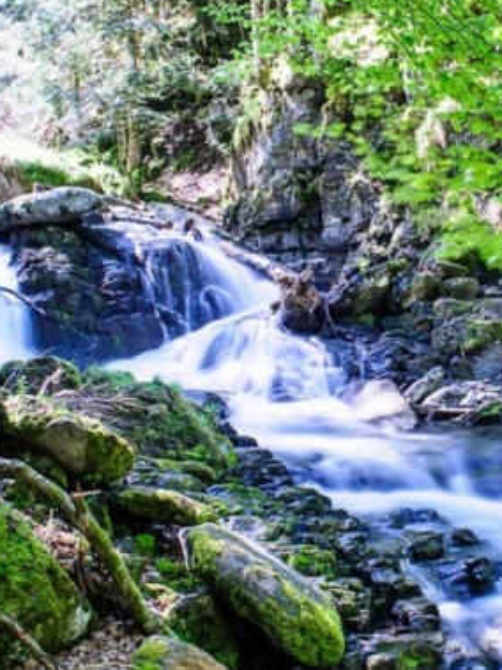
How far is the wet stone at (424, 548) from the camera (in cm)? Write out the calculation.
Edge pixels: (407, 546), (445, 546)
Actual size ≈ 30.8 cm
Apparent size = 445 − 407 = 38 px
Focal length ≈ 670 px
Distance from the camera = focal length × actual size ÷ apparent size = 670 × 30.8 ÷ 38 = 543.1 cm
